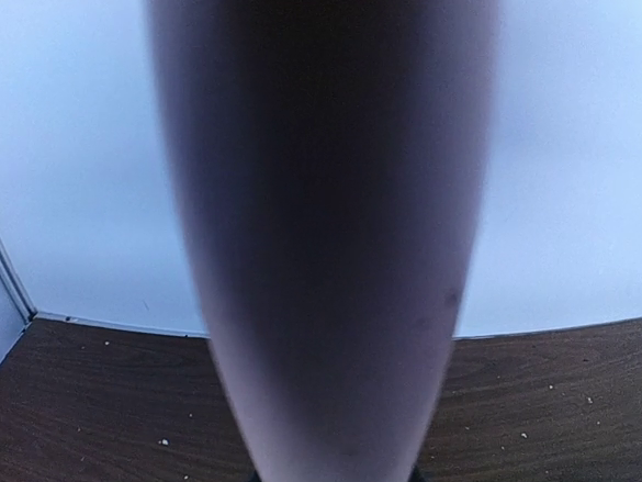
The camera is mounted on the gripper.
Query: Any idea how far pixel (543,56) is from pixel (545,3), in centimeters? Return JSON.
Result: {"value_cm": 5.6}
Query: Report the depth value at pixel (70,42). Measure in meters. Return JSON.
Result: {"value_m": 0.322}
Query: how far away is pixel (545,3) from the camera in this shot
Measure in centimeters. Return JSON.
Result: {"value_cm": 26.9}
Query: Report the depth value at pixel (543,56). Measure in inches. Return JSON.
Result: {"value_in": 11.8}
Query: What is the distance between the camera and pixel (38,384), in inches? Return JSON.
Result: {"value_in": 16.5}
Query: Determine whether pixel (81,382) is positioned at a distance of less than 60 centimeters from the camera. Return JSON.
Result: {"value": true}
